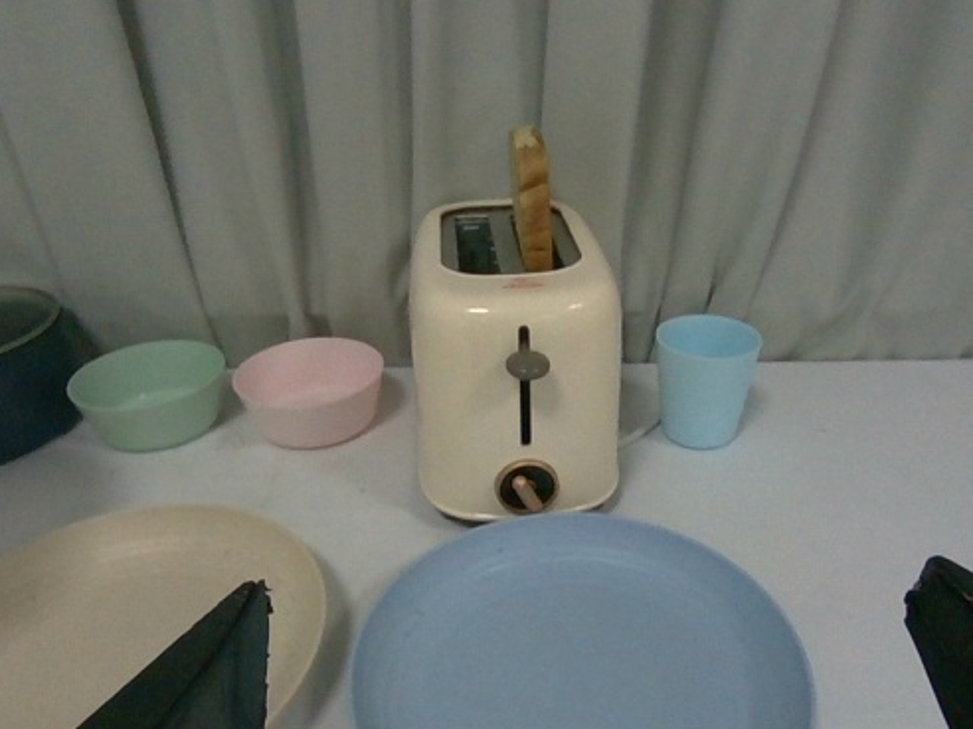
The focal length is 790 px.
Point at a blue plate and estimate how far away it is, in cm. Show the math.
Pixel: (584, 698)
Edge pixels: (353, 694), (811, 694)
Size in pixels = 811 - 353 = 458 px
Actual size ≈ 22.2 cm
Distance = focal length * actual size / size in pixels = 790 * 22.2 / 458 = 38.3 cm
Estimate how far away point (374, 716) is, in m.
0.383
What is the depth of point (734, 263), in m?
0.665
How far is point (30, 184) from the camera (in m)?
0.618
